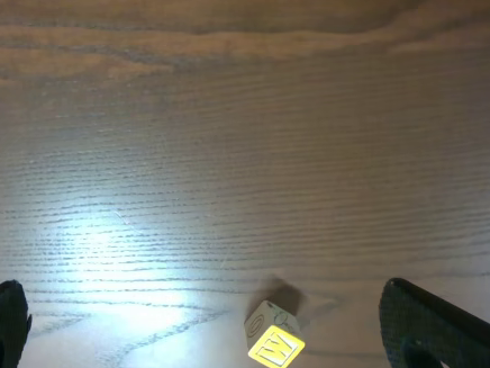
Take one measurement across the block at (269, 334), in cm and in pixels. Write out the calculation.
Physical size ≈ 4.1 cm
Endpoints: (249, 317), (295, 356)
Size in pixels = √((295 - 249)² + (356 - 317)²) = 60 px
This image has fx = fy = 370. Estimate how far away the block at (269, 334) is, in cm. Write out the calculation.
Depth = focal length × physical size / size in pixels = 370 × 4.1 / 60 = 25.3 cm
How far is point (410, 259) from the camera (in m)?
0.269
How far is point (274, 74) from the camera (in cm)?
23.7
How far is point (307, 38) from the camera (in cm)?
23.1
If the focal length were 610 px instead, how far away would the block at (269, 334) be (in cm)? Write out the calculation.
Depth = focal length × physical size / size in pixels = 610 × 4.1 / 60 = 41.7 cm
